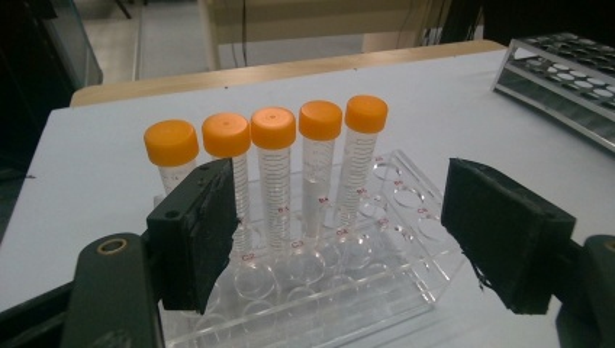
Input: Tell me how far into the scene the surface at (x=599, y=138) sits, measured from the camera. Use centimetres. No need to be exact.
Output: That's 34 cm.
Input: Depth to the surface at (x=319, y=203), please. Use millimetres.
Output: It's roughly 176 mm from the lens.
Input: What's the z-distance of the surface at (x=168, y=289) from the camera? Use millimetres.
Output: Roughly 69 mm.
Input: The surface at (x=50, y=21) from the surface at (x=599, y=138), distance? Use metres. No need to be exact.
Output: The distance is about 1.57 m.
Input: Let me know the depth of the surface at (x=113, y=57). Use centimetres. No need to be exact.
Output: Roughly 215 cm from the viewpoint.
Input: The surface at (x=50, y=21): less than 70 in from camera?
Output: Yes.
